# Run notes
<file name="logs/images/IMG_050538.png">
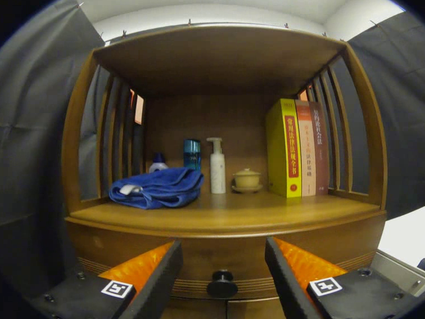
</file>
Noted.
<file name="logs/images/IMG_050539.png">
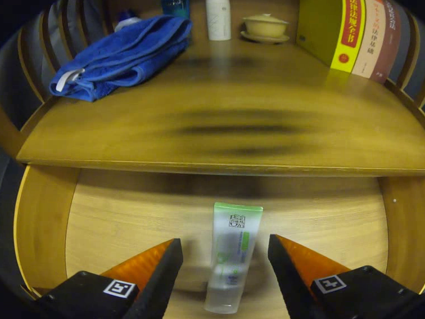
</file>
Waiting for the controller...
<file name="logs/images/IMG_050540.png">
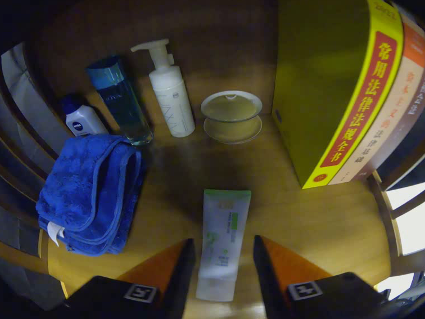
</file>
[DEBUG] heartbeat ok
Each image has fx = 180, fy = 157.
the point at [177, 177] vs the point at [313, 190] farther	the point at [177, 177]
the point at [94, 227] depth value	6.8 inches
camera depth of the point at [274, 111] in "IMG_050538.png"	19.2 inches
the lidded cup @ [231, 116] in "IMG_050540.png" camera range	10.5 inches
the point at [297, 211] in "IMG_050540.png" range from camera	9.2 inches
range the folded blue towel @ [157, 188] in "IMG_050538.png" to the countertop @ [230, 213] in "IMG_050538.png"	6.0 inches
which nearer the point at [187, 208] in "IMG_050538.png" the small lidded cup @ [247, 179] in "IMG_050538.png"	the point at [187, 208] in "IMG_050538.png"
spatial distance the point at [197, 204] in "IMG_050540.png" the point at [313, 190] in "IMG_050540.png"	7.1 inches
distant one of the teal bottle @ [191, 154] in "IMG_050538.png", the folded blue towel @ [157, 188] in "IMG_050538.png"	the teal bottle
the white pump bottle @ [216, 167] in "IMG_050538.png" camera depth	21.8 inches
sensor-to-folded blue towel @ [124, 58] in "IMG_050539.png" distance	6.0 inches
